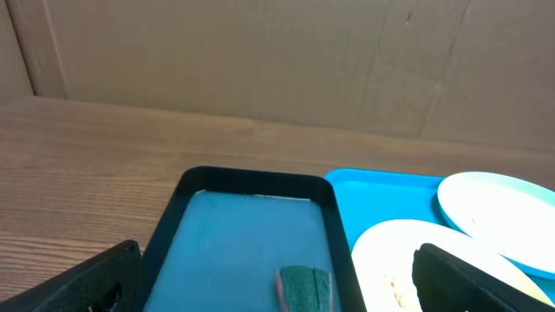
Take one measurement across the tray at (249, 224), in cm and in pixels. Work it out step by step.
Actual span ≈ 19.1 cm
Edges: (151, 239), (345, 239)
Span in the image = 345 - 151 = 194 px
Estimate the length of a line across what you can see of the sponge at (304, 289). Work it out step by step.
Actual span ≈ 4.8 cm
Edges: (277, 289), (331, 289)
Span in the image = 331 - 277 = 54 px
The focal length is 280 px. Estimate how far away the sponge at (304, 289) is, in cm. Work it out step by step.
Distance = focal length * actual span / span in the image = 280 * 4.8 / 54 = 24.9 cm
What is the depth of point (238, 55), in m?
0.566
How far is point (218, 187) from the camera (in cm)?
37.3
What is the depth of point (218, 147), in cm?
49.7
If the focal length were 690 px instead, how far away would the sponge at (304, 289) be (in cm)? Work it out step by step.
Distance = focal length * actual span / span in the image = 690 * 4.8 / 54 = 61.3 cm
